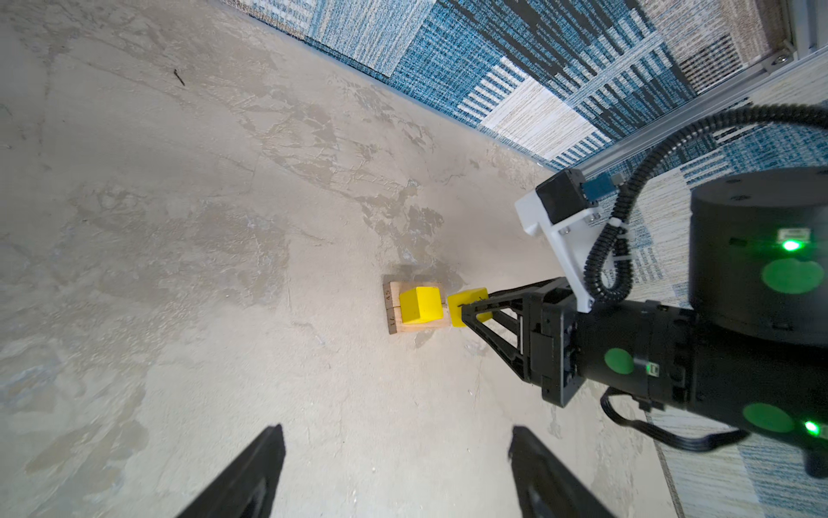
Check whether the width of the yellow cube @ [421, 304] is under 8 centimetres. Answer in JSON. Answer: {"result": true}
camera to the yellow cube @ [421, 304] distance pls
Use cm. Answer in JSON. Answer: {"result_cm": 27.8}
